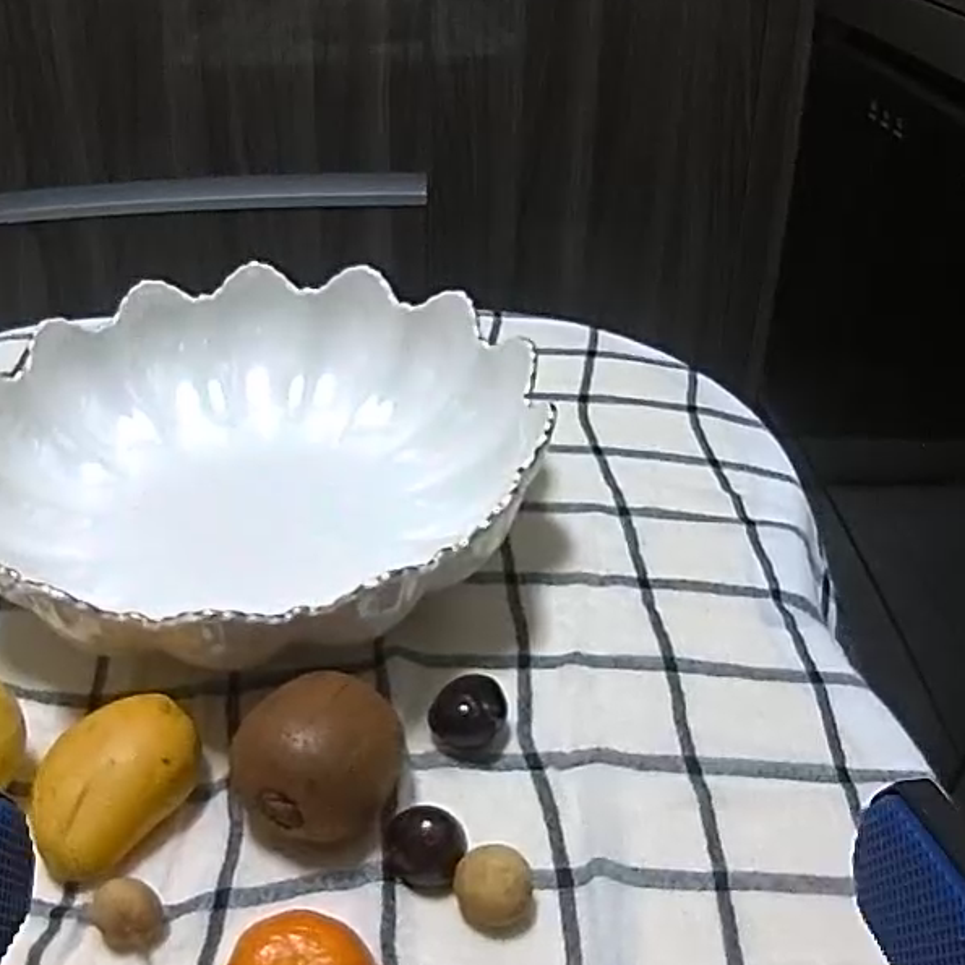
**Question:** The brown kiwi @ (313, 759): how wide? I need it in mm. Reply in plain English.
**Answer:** 57 mm wide.

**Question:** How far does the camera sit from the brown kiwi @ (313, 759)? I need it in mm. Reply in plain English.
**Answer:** Estimated at 313 mm.

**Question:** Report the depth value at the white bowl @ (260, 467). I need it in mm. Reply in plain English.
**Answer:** Approximately 512 mm.

